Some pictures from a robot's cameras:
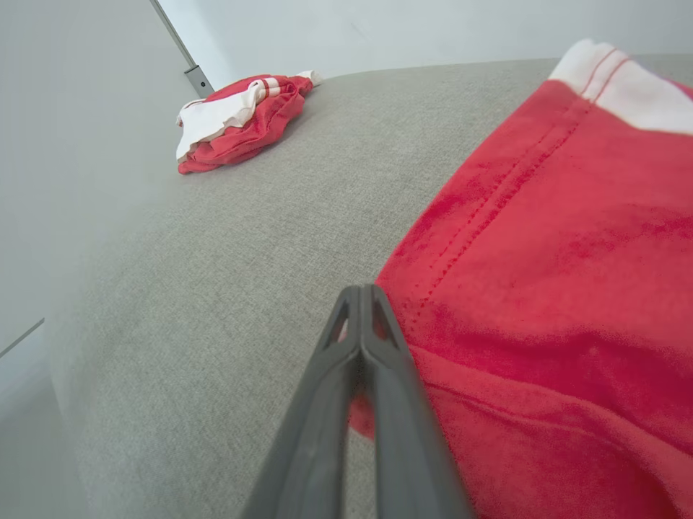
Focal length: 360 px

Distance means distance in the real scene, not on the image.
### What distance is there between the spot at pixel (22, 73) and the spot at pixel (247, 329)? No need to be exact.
~40 inches.

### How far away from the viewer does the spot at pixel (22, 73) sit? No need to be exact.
~32 inches.

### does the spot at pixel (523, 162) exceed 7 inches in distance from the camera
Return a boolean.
False

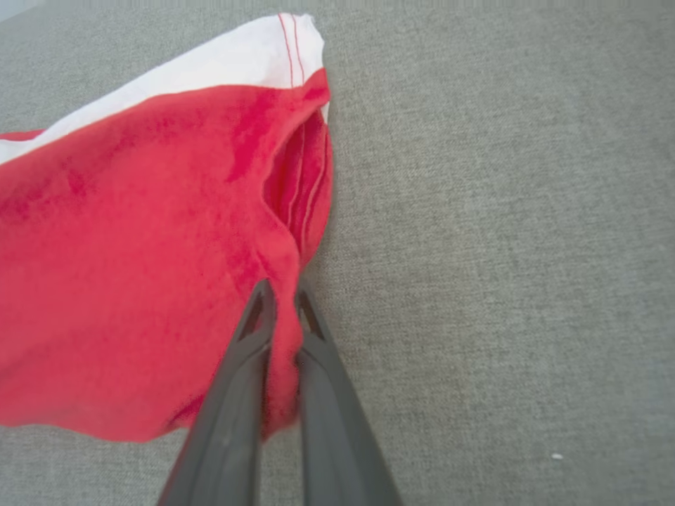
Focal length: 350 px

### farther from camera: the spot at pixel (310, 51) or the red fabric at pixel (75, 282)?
The spot at pixel (310, 51).

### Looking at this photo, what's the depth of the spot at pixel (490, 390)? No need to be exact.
~4 inches.

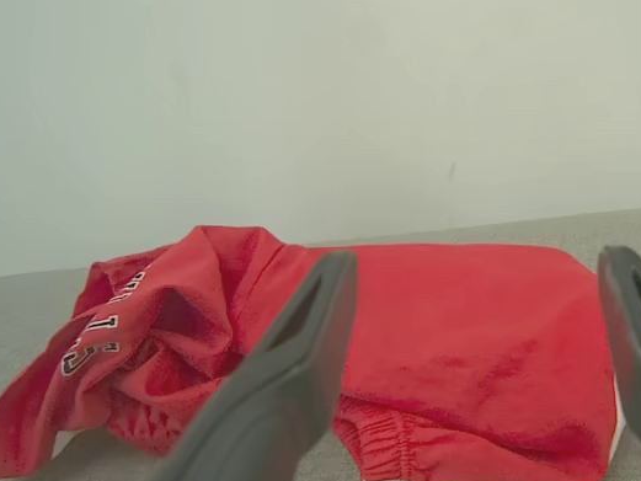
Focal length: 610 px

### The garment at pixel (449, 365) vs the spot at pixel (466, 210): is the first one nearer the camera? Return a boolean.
True

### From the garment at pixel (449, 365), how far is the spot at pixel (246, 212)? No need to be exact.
~20 inches.

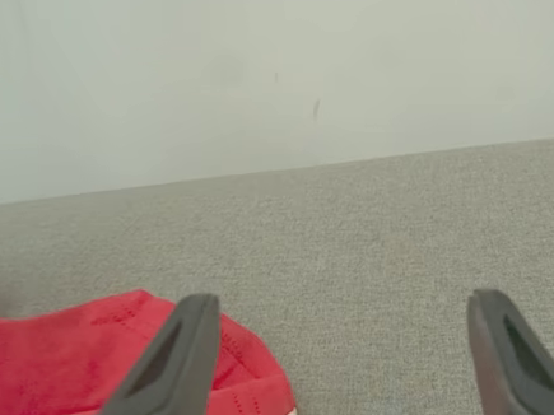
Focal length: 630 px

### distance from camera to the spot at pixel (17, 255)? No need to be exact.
~17 inches.

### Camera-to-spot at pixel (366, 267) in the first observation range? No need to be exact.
~7 inches.

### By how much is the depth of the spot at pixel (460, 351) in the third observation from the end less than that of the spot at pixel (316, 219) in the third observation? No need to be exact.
24 inches.

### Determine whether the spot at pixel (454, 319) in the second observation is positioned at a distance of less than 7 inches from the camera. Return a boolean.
True

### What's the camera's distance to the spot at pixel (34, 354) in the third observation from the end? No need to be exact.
~5 inches.

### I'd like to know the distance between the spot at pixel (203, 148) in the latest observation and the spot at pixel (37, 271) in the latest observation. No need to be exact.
~12 inches.

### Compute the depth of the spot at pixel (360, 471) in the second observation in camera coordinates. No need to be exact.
~2 inches.

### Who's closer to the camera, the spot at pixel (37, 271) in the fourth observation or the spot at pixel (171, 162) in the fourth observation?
The spot at pixel (37, 271) in the fourth observation.

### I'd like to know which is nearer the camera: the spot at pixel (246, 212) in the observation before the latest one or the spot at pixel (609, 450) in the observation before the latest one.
The spot at pixel (609, 450) in the observation before the latest one.

